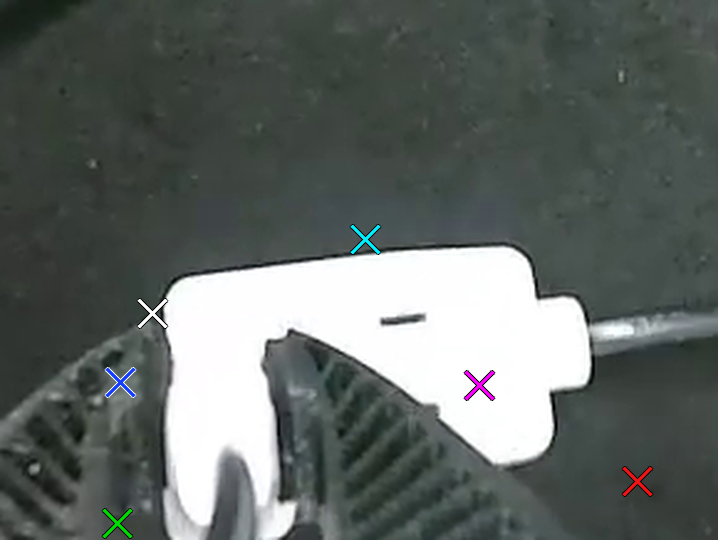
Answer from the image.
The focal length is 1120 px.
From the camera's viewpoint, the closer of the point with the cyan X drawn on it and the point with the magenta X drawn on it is the point with the magenta X drawn on it.
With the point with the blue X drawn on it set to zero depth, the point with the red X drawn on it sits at 5.0cm.
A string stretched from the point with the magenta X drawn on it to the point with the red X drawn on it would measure 4.1cm.
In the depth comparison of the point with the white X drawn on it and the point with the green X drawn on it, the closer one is the point with the green X drawn on it.
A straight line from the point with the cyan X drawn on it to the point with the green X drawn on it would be 7.0cm long.
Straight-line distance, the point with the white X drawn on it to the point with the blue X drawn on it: 4.2cm.
